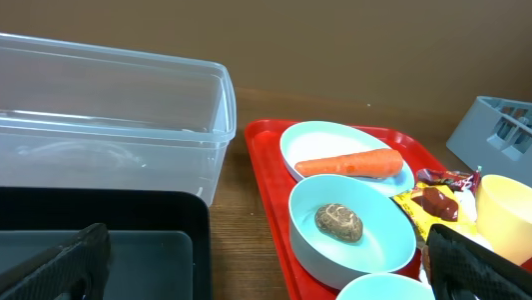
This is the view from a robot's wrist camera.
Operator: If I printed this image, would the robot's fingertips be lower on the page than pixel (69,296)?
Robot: no
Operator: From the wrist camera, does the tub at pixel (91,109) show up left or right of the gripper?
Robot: left
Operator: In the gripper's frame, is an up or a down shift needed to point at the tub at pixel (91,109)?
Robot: down
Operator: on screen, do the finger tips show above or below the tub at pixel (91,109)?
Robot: below
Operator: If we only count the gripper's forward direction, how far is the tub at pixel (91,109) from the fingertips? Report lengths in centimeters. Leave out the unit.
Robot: 31.7
